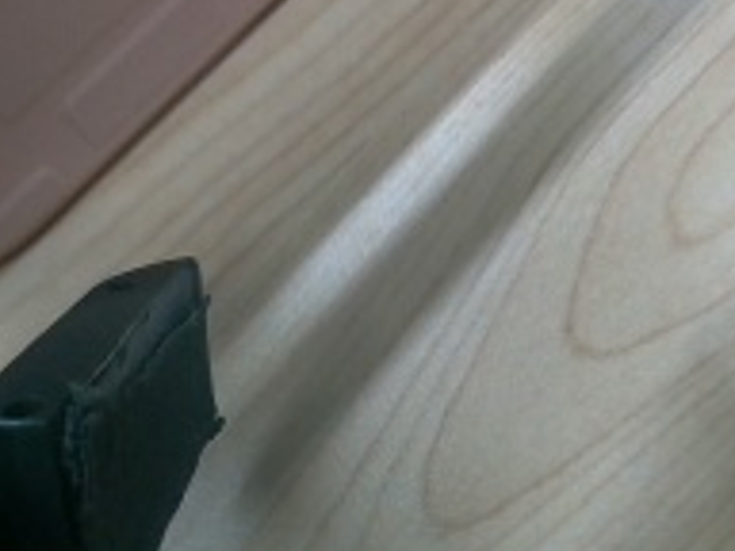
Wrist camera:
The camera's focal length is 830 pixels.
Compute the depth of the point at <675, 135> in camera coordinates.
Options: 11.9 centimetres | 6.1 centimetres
11.9 centimetres
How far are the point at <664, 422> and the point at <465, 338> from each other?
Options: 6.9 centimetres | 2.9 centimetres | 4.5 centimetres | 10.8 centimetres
2.9 centimetres
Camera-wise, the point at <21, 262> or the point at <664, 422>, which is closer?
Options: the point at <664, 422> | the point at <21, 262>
the point at <664, 422>
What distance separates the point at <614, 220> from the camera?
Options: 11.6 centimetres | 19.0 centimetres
11.6 centimetres
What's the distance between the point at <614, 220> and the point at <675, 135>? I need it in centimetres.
1.6 centimetres
